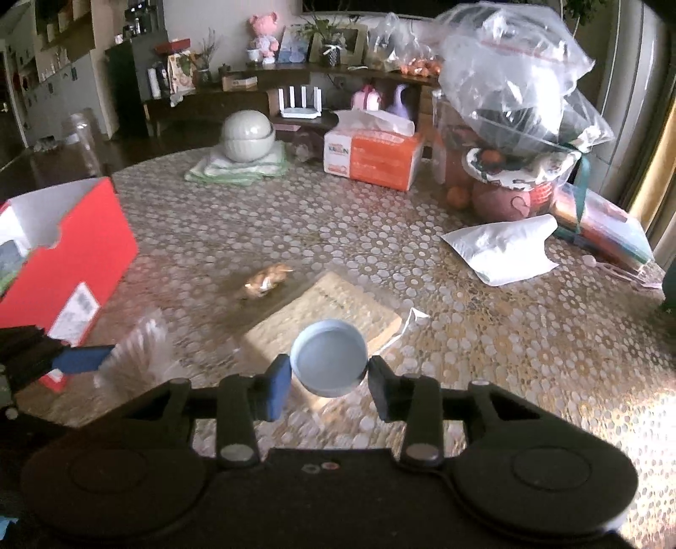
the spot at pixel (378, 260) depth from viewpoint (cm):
33
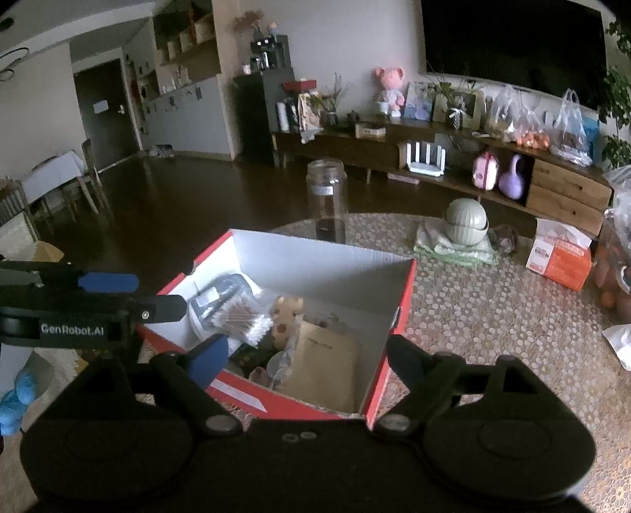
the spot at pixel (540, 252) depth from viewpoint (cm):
41
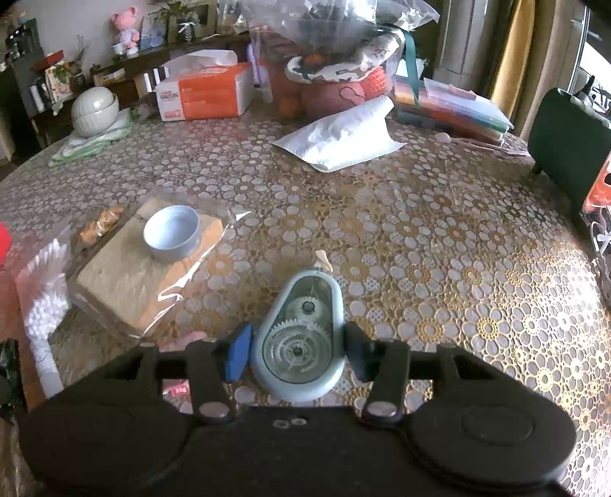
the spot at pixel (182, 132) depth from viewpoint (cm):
34
